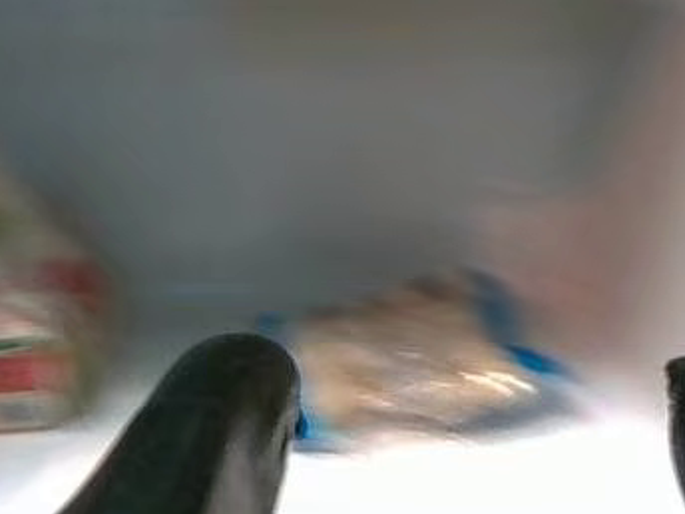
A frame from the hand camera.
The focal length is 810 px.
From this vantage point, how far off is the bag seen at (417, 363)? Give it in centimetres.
Approx. 33.3 cm
